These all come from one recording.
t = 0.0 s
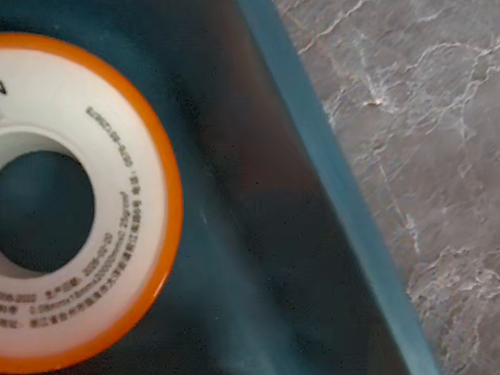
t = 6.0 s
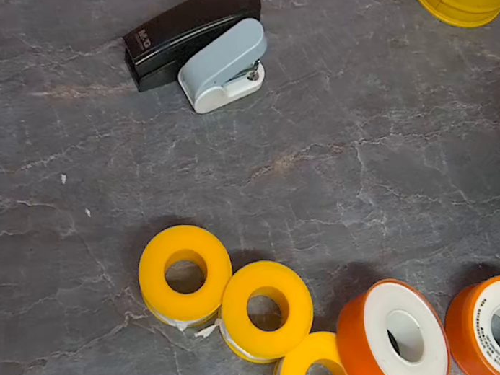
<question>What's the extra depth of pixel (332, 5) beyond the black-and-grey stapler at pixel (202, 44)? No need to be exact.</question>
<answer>about 76 millimetres</answer>
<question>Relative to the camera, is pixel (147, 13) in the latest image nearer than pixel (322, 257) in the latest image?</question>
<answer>no</answer>
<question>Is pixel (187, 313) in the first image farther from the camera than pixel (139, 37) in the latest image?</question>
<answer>no</answer>
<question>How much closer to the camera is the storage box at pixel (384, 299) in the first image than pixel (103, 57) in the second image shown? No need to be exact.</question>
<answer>301 millimetres</answer>
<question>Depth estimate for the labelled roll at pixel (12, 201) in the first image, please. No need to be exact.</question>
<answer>about 128 millimetres</answer>
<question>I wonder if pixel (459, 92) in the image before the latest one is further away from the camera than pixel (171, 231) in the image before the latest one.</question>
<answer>yes</answer>
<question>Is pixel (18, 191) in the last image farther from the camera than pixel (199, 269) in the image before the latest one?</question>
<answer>yes</answer>
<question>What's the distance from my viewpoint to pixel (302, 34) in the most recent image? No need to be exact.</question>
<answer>about 418 millimetres</answer>
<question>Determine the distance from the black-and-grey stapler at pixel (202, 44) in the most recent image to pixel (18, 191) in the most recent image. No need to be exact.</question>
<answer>about 159 millimetres</answer>
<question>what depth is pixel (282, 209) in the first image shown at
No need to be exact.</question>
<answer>about 104 millimetres</answer>
